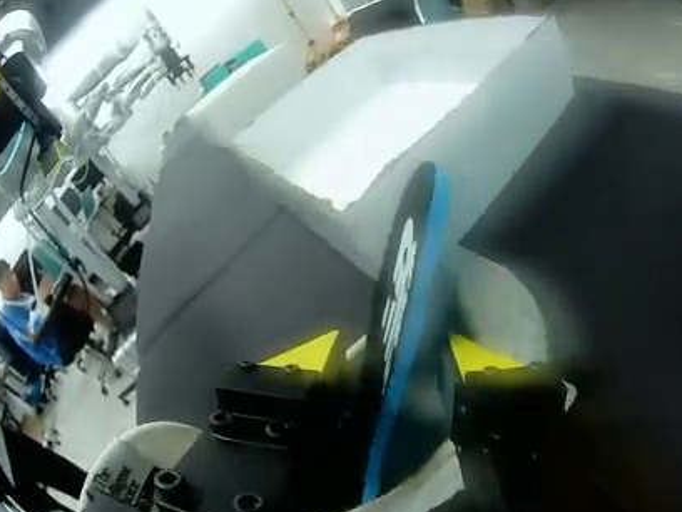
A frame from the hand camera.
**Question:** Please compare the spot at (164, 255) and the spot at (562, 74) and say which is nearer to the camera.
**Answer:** the spot at (562, 74)

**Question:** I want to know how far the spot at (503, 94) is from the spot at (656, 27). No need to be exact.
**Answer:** 95 inches

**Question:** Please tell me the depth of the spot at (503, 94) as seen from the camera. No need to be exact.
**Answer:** 9 inches

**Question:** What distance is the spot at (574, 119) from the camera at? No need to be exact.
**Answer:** 11 inches

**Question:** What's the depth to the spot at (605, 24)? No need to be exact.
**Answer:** 59 inches

